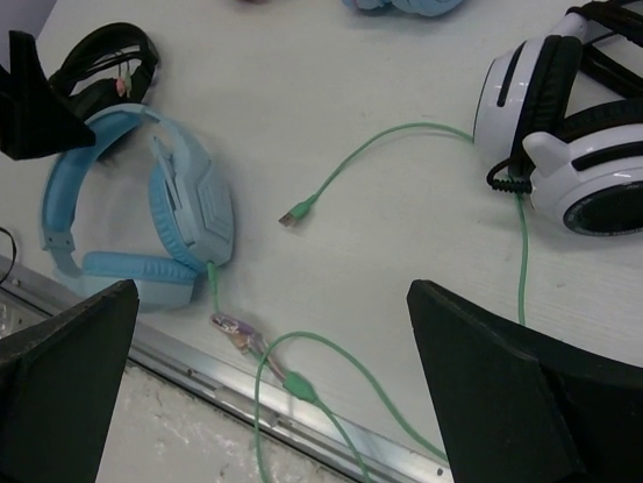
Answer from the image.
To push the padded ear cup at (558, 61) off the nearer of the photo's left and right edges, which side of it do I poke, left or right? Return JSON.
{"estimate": "left"}
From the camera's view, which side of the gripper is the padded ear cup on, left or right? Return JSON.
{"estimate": "right"}
